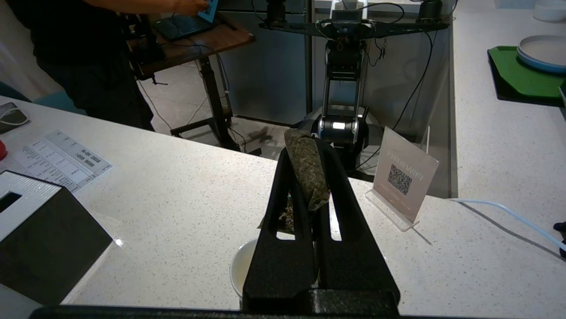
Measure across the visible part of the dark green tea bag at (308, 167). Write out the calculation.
Actual size ~ 1.1 cm
Endpoints: (294, 172), (321, 163)
Size in the image = sqrt((321 - 294)**2 + (172 - 163)**2) = 28 px
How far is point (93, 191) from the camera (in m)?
0.616
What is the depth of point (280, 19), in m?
1.231
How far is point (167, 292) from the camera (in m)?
0.452
